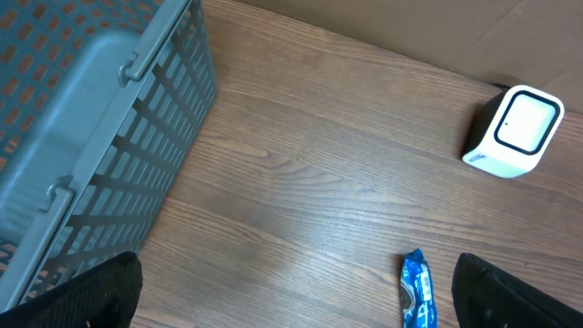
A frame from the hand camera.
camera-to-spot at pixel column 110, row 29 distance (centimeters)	49.0
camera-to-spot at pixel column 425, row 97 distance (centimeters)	52.2
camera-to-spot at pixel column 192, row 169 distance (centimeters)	47.9
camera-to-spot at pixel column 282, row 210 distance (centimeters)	47.2
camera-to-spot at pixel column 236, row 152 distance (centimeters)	48.8
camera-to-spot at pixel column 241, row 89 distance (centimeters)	51.0
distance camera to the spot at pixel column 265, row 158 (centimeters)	48.8
